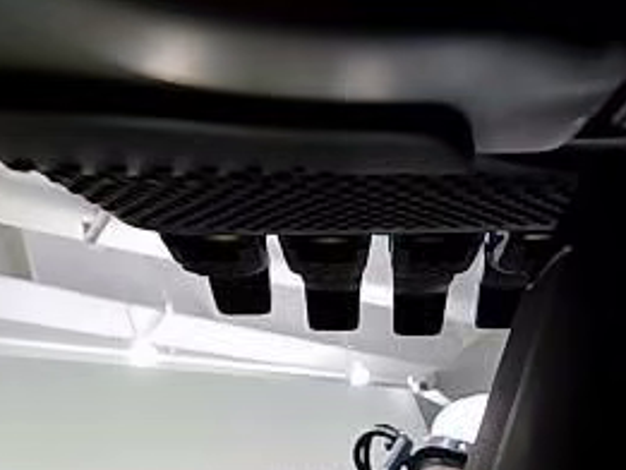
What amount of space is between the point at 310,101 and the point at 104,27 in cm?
1.6

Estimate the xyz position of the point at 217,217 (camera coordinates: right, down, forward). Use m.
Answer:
(-0.011, -0.002, 0.091)

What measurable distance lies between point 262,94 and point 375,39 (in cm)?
1.0

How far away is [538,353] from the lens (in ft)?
0.21

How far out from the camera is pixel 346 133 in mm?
64

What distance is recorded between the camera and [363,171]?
0.07m

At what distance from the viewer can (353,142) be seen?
65 millimetres

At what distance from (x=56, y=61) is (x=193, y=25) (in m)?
0.01

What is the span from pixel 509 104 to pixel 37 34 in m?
0.04

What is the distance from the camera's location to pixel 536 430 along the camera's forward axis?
0.200 ft

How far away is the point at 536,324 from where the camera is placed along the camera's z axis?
0.07 m

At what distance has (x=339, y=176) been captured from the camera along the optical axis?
75mm

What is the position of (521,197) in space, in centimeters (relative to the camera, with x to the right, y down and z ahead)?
(2.1, -0.4, 7.4)

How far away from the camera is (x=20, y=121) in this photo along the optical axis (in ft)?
0.21

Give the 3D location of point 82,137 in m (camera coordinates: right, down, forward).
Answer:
(-0.019, -0.008, 0.066)

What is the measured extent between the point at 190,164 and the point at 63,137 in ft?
0.04

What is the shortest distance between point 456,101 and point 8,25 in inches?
1.35

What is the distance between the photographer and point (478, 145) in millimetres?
66
